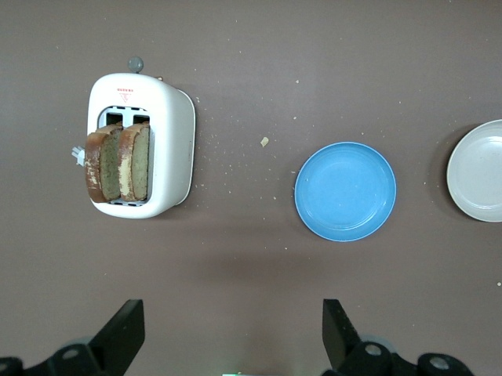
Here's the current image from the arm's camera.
Within the frame, could more equal-width items be lined up side by side to the right of the grey knob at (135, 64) than to its left?
[A] yes
[B] no

[A]

Would at least one of these be false in the camera view: 'the grey knob is right of the gripper', 'the gripper is left of the grey knob'?
[A] yes
[B] no

[A]

Do you agree or disagree: the gripper isn't to the right of the toaster in the wrist camera image.
[A] agree
[B] disagree

[B]

When listing objects in order starting from the image's right edge, does the toaster come before or after the gripper?
[A] before
[B] after

[B]

